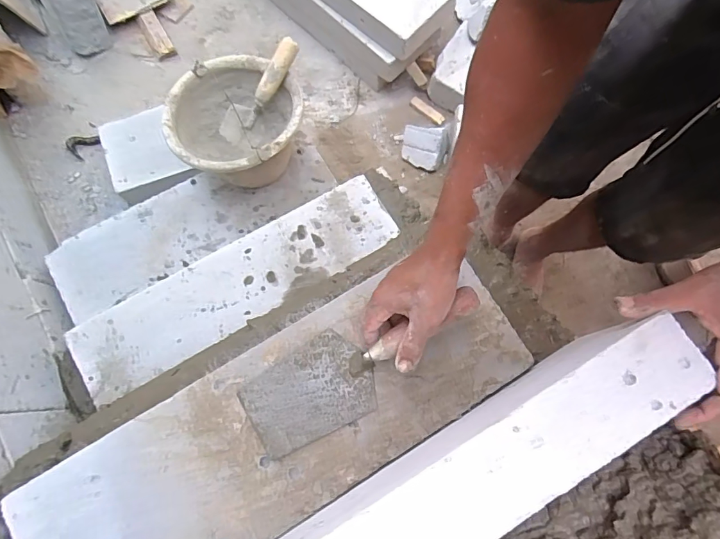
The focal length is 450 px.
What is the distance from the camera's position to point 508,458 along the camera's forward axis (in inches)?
14.35

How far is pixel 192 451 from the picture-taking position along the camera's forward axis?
53.5 cm

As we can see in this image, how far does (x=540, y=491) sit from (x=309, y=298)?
402 mm

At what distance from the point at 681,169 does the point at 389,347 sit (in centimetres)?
45.9

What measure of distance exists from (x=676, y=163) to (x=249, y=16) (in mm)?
1320

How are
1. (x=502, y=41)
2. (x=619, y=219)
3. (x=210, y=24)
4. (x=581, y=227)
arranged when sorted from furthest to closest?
(x=210, y=24), (x=581, y=227), (x=619, y=219), (x=502, y=41)

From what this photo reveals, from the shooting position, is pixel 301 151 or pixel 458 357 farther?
pixel 301 151

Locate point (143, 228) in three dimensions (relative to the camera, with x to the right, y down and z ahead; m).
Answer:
(-0.472, -0.088, 1.035)

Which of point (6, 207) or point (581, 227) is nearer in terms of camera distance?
point (581, 227)

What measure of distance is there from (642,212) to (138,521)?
80.5cm

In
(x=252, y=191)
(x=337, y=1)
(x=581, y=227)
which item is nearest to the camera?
(x=581, y=227)

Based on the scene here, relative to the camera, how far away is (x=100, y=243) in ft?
3.399

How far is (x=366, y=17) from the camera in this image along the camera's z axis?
3.666 ft

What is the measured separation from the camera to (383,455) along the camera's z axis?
523 mm

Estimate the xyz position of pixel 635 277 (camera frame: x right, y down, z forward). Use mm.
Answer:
(727, 21, 1148)

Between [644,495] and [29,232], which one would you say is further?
[29,232]

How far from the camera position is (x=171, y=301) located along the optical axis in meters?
0.847

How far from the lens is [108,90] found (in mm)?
1409

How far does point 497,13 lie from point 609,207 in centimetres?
54.9

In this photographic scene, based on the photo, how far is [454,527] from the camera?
356 millimetres

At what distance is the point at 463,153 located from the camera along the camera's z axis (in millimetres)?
406

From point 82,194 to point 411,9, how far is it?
987mm

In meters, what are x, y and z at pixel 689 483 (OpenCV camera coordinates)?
(0.346, 0.225, 0.445)
